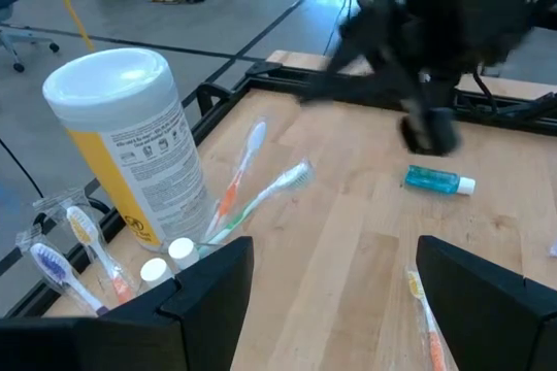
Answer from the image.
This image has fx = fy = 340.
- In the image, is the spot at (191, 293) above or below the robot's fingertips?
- Below
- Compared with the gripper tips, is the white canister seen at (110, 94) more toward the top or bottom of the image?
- Top
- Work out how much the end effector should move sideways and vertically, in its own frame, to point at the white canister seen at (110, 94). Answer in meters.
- Left: 0.167m, up: 0.036m
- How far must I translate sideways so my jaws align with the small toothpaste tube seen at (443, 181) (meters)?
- Right: 0.178m
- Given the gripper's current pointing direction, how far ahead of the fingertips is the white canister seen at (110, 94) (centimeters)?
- 18.2cm
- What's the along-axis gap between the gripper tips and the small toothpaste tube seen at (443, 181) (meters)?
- 0.332m
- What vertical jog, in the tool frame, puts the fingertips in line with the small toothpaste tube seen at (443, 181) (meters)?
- Down: 0.090m
